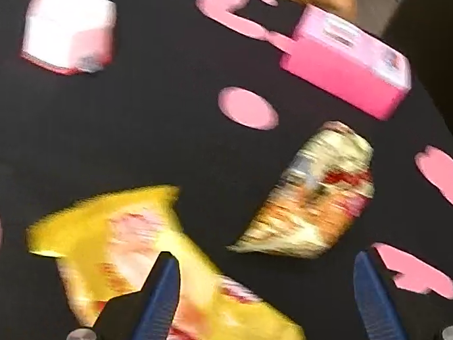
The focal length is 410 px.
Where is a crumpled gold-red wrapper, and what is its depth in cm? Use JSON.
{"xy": [311, 194], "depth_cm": 23.4}
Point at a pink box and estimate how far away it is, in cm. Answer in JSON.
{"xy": [345, 59], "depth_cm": 34.3}
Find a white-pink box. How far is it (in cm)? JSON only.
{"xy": [69, 36], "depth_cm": 23.8}
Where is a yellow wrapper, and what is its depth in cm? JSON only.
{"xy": [222, 325], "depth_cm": 17.2}
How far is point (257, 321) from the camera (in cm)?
17.9
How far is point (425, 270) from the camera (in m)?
0.26
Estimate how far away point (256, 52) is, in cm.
36.9
